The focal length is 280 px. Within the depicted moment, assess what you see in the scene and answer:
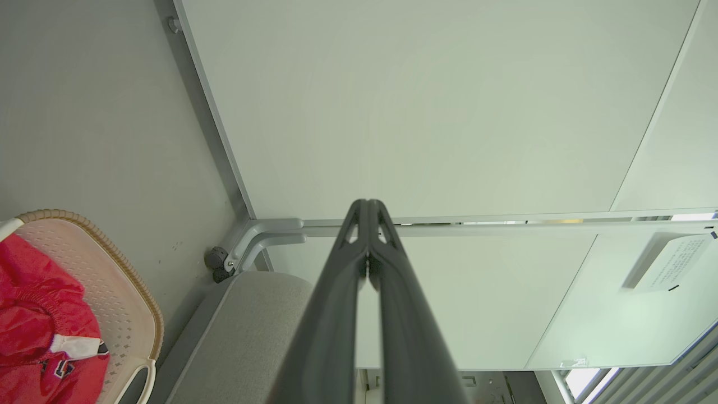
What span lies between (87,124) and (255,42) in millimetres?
370

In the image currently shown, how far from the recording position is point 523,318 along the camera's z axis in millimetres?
1156

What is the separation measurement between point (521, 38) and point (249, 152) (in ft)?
2.41

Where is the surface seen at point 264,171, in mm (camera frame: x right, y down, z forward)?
(-285, -65, 824)

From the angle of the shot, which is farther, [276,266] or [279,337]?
[276,266]

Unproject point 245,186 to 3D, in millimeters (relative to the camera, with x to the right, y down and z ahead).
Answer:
(-355, -24, 856)

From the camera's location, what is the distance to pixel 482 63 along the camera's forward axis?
2.044 feet

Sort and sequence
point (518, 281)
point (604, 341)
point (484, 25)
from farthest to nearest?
point (604, 341) → point (518, 281) → point (484, 25)

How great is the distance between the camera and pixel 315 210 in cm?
89.8

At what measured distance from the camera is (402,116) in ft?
2.33

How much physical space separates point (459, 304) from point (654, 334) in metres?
0.99

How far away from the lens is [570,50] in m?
0.59

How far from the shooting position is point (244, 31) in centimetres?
61.6

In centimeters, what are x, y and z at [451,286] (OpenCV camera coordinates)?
(35.7, 36.1, 106.3)

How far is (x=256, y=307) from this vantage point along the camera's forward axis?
644 mm

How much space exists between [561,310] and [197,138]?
58.44 inches

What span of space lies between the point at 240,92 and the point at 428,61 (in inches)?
18.47

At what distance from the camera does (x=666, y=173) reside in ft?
2.43

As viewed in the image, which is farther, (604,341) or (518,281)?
(604,341)

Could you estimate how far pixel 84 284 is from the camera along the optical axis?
1.272 ft

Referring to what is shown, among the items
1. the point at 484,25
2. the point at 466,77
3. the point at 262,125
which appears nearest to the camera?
the point at 484,25

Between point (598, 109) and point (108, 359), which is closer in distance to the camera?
point (108, 359)

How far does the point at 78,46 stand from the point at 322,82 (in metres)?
0.46
